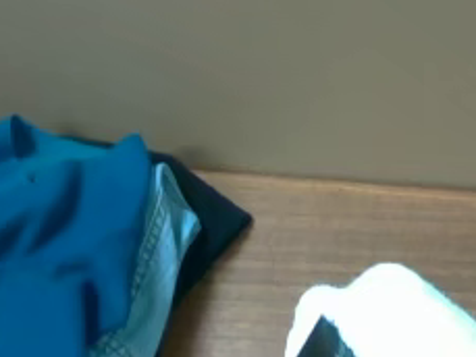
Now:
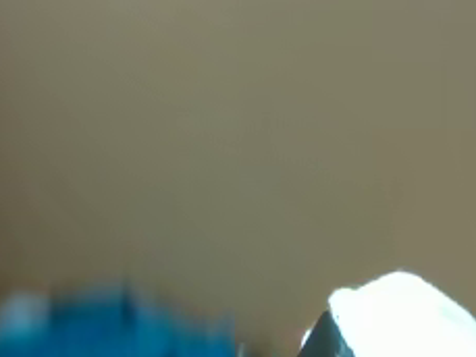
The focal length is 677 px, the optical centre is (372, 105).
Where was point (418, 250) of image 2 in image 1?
out of view
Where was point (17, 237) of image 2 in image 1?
out of view
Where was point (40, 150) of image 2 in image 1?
out of view
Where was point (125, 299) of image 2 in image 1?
[15, 124]
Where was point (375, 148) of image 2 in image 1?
out of view
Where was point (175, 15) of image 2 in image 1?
out of view
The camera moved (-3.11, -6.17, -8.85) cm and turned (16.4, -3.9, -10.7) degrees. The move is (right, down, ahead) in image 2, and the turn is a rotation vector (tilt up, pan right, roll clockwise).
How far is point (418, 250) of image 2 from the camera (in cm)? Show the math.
Match in image 1: out of view, so can't triangulate
Depth by eye ≈ 54.9 cm
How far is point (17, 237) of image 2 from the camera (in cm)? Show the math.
Match in image 1: out of view, so can't triangulate
Depth by eye ≈ 69.1 cm
